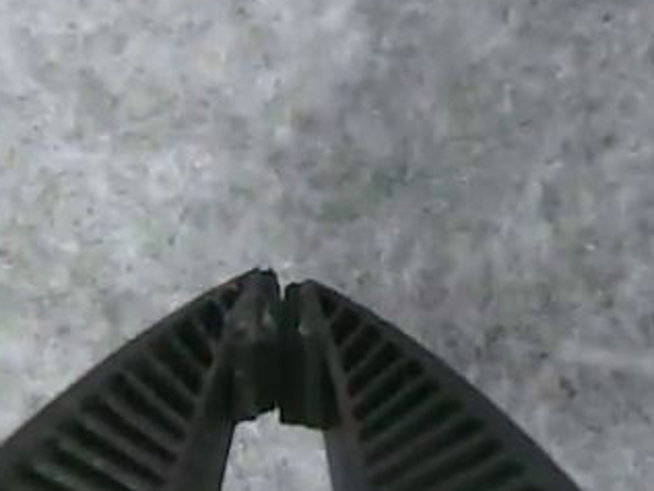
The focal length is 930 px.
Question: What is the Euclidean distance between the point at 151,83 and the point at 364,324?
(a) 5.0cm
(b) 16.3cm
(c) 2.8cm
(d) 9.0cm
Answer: a

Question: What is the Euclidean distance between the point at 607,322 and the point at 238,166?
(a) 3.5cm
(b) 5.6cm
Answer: b

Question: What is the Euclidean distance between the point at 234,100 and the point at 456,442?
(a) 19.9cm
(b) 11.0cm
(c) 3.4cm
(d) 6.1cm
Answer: d

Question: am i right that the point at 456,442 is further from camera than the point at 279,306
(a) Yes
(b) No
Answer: b

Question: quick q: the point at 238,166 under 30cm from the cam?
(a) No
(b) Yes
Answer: b

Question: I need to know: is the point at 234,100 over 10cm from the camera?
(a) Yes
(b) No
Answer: a

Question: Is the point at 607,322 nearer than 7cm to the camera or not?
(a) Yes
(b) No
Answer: b

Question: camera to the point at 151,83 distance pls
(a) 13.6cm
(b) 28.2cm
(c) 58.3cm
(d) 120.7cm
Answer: a

